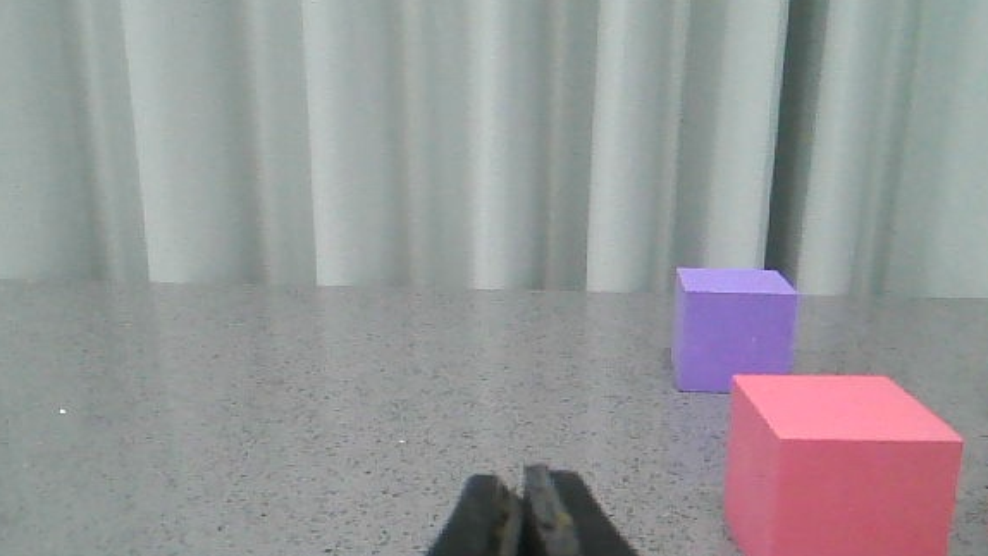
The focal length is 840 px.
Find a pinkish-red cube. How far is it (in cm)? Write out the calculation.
Pixel: (840, 479)
Opposite edges: (727, 485), (956, 490)
Apparent size = sqrt((956 - 727)^2 + (490 - 485)^2) = 229 px
Actual size ≈ 8.1 cm
Depth = focal length * actual size / apparent size = 840 * 8.1 / 229 = 29.7 cm
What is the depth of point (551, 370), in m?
0.516
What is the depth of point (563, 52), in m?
0.685
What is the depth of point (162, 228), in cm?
71.2
